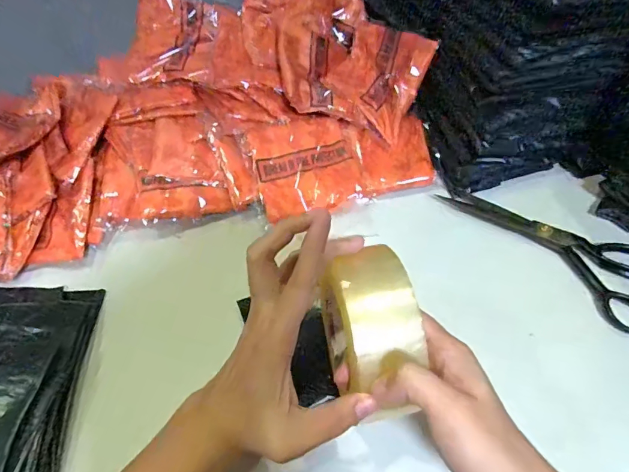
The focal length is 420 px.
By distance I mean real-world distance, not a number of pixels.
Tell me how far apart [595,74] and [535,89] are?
0.062m

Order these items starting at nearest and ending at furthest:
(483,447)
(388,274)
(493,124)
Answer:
(483,447) → (388,274) → (493,124)

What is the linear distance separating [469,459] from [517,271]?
10.61 inches

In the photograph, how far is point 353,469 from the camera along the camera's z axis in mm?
345

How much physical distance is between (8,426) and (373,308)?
323mm

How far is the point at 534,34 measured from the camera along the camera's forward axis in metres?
0.379

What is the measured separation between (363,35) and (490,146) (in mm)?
227

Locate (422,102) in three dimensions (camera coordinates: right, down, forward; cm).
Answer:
(13.8, -17.1, 54.3)

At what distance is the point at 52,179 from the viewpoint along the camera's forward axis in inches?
19.39

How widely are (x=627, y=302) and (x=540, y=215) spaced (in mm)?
133

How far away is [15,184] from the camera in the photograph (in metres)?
0.492

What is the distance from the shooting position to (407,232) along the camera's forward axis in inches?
19.44

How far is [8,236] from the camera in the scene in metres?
0.475

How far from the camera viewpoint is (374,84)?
533mm

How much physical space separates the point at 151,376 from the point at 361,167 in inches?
13.57

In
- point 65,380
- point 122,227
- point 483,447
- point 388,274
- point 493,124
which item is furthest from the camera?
point 122,227

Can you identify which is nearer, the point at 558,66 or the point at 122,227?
the point at 558,66

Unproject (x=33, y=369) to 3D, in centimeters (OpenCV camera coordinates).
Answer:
(-25.3, 12.1, 38.3)

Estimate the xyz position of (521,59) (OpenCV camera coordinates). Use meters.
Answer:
(0.188, -0.161, 0.385)

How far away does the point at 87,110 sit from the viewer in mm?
514

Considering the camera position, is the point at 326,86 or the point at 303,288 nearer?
the point at 303,288

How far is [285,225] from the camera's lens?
263 millimetres

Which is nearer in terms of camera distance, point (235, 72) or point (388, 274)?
point (388, 274)
